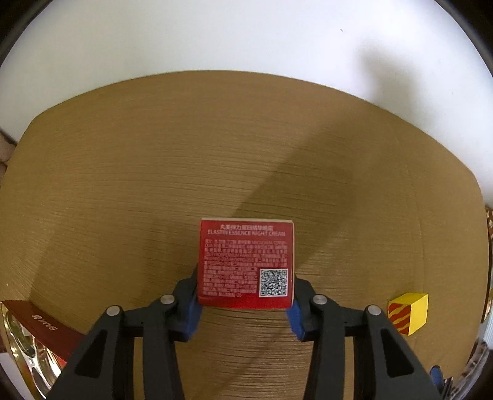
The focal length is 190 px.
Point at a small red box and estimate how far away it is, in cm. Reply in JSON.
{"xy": [245, 257], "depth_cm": 8.5}
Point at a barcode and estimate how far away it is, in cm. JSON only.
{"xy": [273, 279], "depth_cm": 8.2}
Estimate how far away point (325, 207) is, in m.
0.148
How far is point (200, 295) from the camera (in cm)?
8.2
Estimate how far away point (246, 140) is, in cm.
16.3
